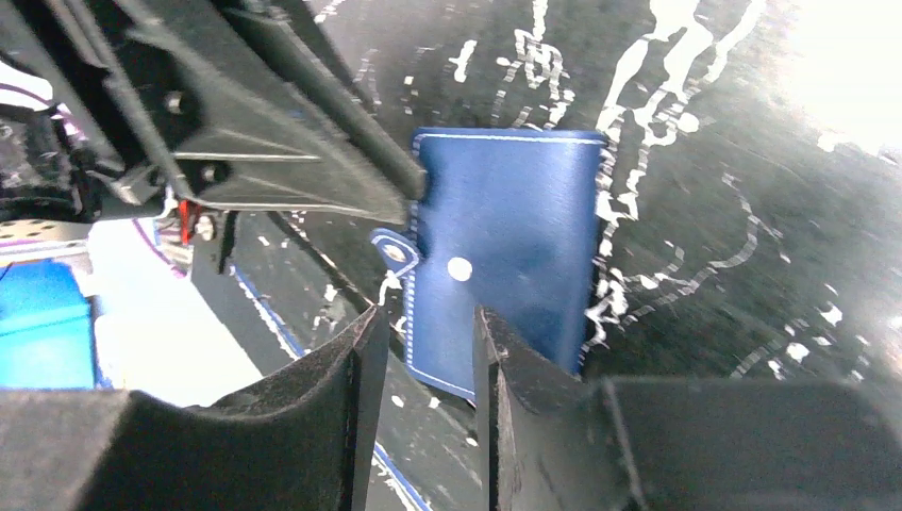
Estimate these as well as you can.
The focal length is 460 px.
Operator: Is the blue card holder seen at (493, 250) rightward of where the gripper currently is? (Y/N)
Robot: Y
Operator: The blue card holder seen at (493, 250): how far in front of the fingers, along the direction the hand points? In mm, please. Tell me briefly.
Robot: About 30 mm.
